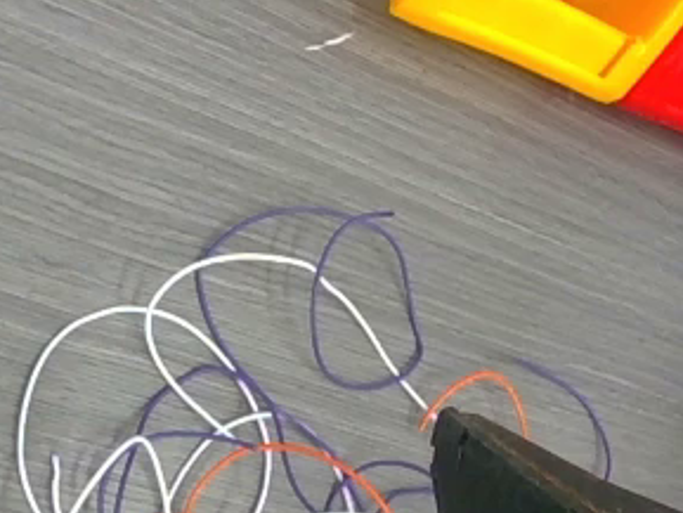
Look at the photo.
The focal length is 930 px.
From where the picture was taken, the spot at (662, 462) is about 456 mm away.
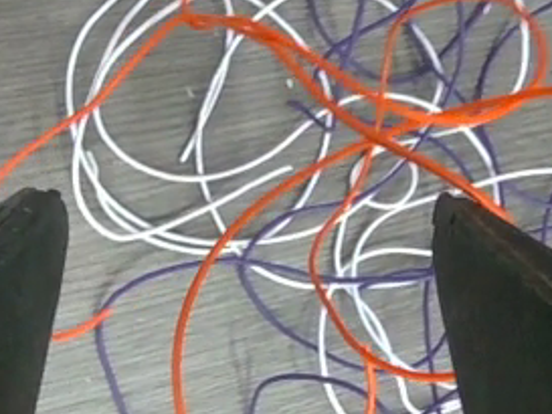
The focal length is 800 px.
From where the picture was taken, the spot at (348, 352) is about 305 mm away.
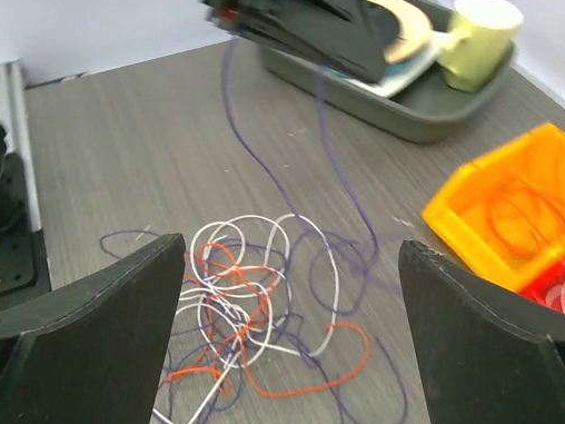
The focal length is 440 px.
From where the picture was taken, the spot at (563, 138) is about 460 mm away.
